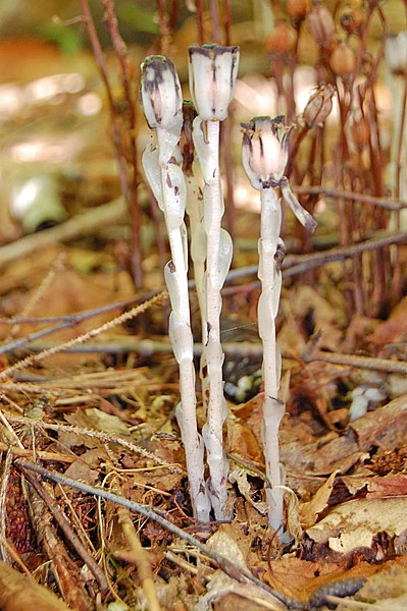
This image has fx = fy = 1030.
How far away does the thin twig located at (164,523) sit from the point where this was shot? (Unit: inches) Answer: 13.1 in.
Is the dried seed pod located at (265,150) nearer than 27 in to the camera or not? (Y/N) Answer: Y.
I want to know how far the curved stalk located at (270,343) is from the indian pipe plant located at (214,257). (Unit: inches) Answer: 1.3 in.
